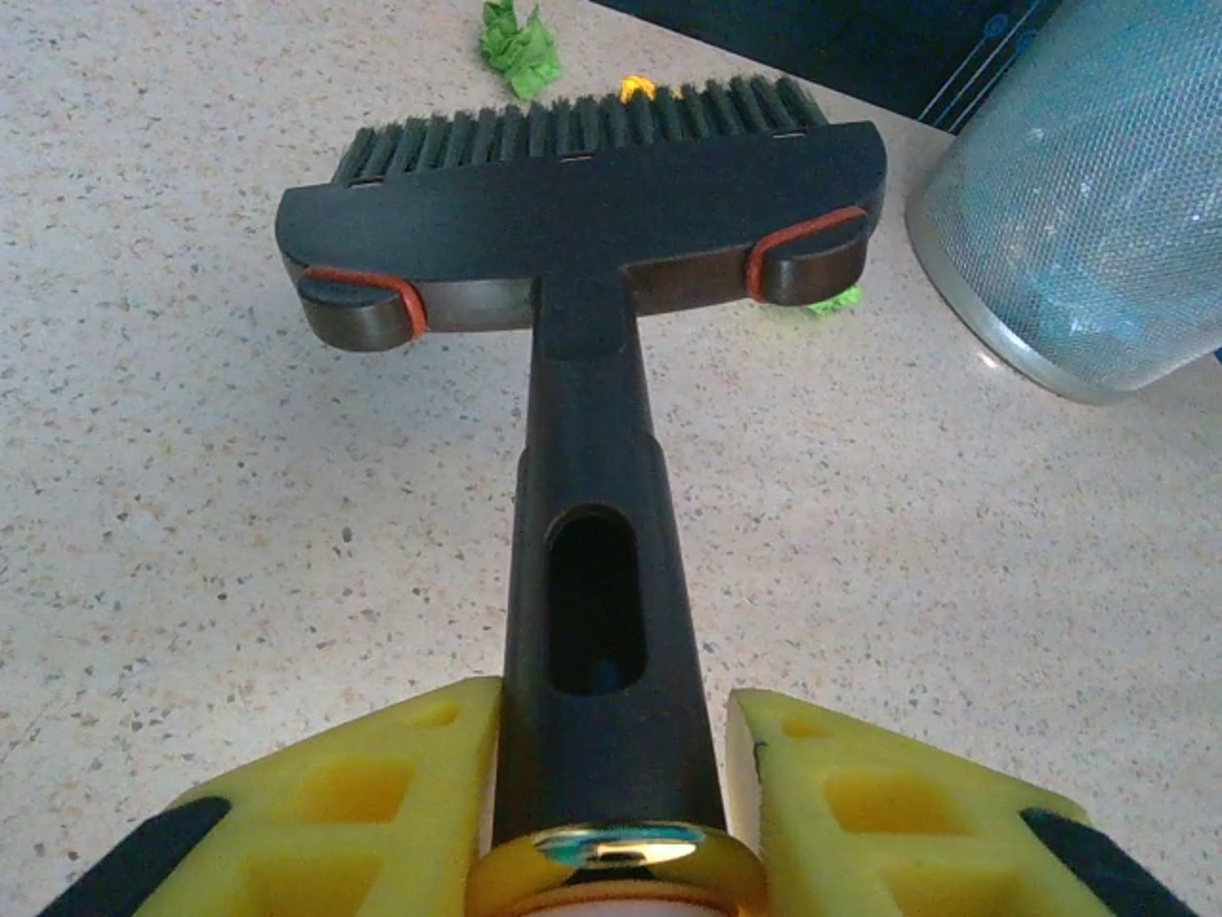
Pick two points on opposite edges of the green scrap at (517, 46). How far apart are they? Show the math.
Real size: about 3.9 cm
Endpoints: (486, 62), (548, 31)
Size in the image = sqrt((548 - 486)^2 + (62 - 31)^2) = 69 px
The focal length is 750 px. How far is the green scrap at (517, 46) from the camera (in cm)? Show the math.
Distance = focal length * real size / size in the image = 750 * 3.9 / 69 = 42.4 cm
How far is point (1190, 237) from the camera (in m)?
0.393
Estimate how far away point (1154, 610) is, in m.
0.408
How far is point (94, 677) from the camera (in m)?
0.197
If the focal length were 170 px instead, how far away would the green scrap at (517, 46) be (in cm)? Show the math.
Distance = focal length * real size / size in the image = 170 * 3.9 / 69 = 9.6 cm
